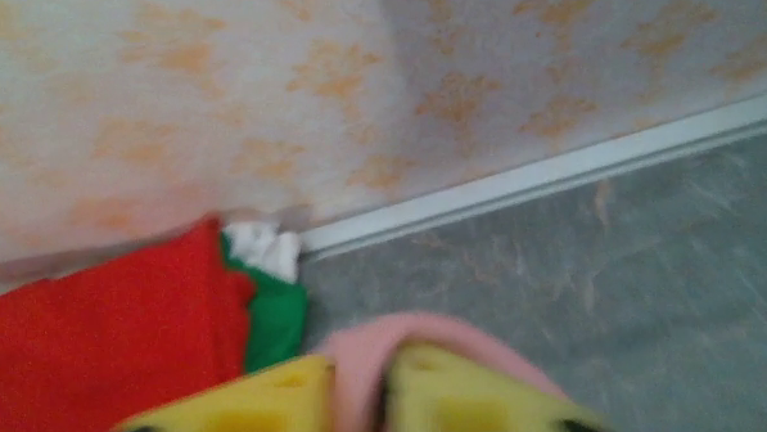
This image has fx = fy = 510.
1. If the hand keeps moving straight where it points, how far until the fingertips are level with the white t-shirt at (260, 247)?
28.4 centimeters
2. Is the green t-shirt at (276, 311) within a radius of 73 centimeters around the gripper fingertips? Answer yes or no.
yes
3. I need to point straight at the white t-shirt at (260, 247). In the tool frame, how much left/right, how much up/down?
8.0 centimeters left; 16.4 centimeters down
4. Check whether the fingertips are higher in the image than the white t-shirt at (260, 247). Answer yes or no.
no
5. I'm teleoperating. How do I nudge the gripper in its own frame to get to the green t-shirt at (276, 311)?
6.1 centimeters left; 18.9 centimeters down; 23.3 centimeters forward
